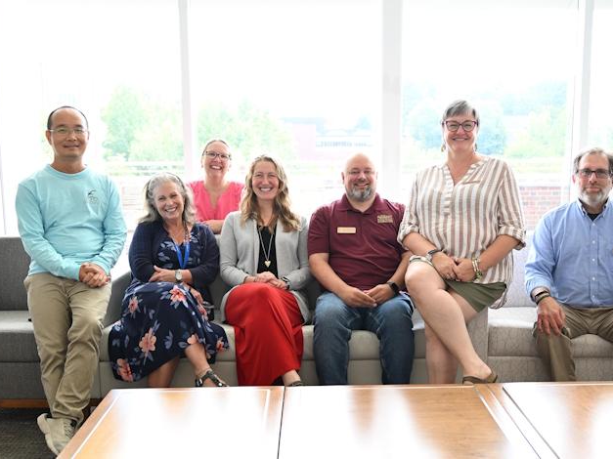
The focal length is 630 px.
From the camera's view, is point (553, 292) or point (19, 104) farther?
point (19, 104)

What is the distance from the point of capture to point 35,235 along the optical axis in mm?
3099

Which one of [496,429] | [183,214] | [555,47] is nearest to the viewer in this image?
[496,429]

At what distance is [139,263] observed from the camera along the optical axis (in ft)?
10.5

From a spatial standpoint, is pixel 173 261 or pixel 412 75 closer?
pixel 173 261

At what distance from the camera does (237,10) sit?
435 centimetres

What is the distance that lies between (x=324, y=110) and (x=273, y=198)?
4.29ft

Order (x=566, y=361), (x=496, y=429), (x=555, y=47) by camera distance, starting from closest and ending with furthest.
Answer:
(x=496, y=429) < (x=566, y=361) < (x=555, y=47)

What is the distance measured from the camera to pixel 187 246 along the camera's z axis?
3.27m

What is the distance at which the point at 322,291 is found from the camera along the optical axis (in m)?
3.36

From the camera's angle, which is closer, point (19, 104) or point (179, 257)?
point (179, 257)

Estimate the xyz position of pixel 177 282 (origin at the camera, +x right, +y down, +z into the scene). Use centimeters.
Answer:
(-64, 27, 317)

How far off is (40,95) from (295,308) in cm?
272

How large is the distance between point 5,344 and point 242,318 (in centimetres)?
113

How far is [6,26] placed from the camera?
453 centimetres

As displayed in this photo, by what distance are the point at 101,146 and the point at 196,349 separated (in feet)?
7.36

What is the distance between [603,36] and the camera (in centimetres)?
423

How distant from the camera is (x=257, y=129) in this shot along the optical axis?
445cm

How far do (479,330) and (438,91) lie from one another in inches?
81.1

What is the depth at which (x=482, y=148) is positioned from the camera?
4432 mm

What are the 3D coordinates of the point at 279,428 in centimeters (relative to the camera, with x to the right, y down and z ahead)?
(-8, 56, 179)

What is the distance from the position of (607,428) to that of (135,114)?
3.67 metres

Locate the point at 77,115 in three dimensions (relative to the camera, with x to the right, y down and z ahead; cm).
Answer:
(-114, -57, 318)
